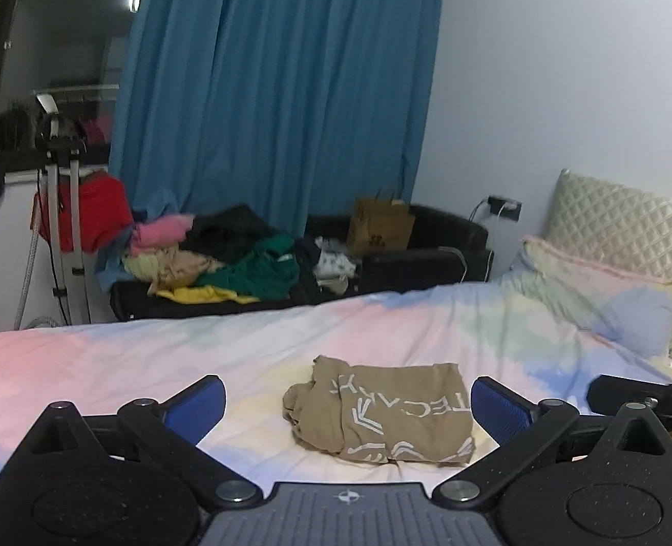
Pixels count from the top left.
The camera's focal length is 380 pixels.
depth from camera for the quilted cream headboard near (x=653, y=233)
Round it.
96 cm

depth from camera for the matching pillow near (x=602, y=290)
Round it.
103 cm

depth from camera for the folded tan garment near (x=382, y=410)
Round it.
50 cm

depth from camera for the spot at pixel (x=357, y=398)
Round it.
51 cm

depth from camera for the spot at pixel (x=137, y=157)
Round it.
140 cm

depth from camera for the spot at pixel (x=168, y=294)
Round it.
121 cm

